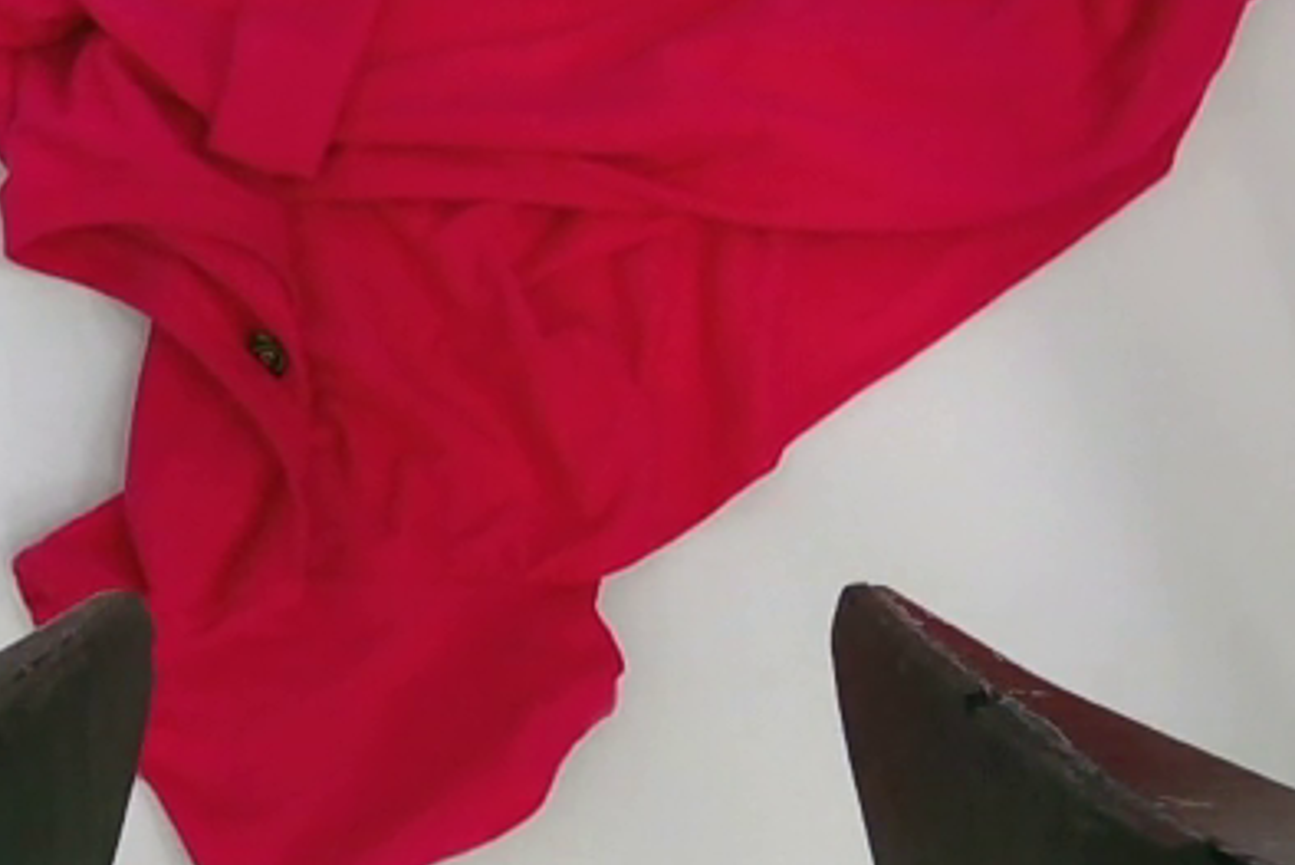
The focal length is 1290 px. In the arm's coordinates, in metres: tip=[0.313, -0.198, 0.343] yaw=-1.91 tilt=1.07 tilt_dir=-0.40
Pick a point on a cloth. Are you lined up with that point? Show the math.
Cloth: pixel (511, 215)
Going straight down, the gripper lands at: (402, 676)
Error right in the picture ≈ 0.040 m
Error up in the picture ≈ 0.173 m
Picture right, in the arm's axes = (cos(yaw), sin(yaw)) = (cos(-1.91), sin(-1.91)) = (-0.333, -0.943)
Picture up, in the arm's axes = (-sin(yaw), cos(yaw)) = (0.943, -0.333)
Move = error right × picture right + error up × picture up = 0.040 × (-0.333, -0.943) + 0.173 × (0.943, -0.333) = (0.150, -0.095) m
Target = tip + move = (0.313, -0.198) + (0.150, -0.095) = (0.463, -0.293) m
Length of the move = √(0.150² + (-0.095)²) = 0.178 m
Lined up (within 0.02 m)? 0.178 ≥ 0.02, so no
